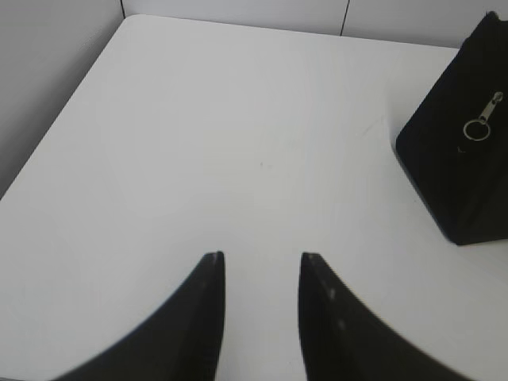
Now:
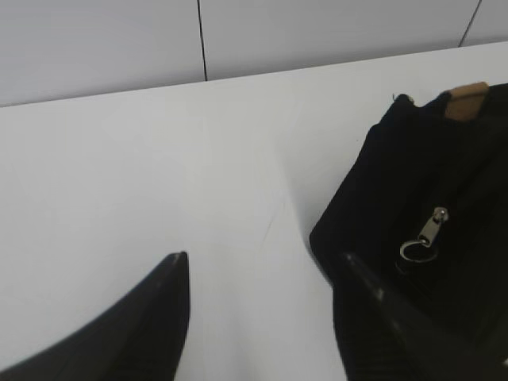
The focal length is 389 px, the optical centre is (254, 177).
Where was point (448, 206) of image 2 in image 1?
[503, 91]
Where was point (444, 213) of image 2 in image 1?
[500, 96]
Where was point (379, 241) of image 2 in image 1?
[450, 123]
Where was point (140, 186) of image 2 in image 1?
[283, 83]
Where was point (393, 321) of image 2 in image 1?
on the gripper
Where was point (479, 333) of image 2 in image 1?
[501, 161]
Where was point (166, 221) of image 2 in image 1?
[297, 106]
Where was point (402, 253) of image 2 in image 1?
[464, 131]
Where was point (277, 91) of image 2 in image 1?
[395, 53]
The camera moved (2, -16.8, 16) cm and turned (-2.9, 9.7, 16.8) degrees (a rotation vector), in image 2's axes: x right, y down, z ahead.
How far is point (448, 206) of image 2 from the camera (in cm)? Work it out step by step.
Match in image 1: (503, 91)
Lens distortion: small
Without the rotation = (503, 91) rotated by (2.9, -9.7, -16.8) degrees = (388, 23)
Parallax in y = 23 - 206 = -183 px
Pixels from centre = 23 - 177 = -154 px
Depth = (focal length · move down - pixels from centre · move ahead) / parallax = (389 · (-16.8) - (-154) · 16) / (-183) = (-6535.2 - (-2464)) / (-183) = -4071.2 / (-183) = 22.2 cm
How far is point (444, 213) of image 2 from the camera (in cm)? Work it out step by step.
Match in image 1: (500, 96)
Lens distortion: small
Without the rotation = (500, 96) rotated by (2.9, -9.7, -16.8) degrees = (386, 28)
Parallax in y = 28 - 213 = -185 px
Pixels from centre = 28 - 177 = -149 px
Depth = (focal length · move down - pixels from centre · move ahead) / parallax = (389 · (-16.8) - (-149) · 16) / (-185) = (-6535.2 - (-2384)) / (-185) = -4151.2 / (-185) = 22.4 cm
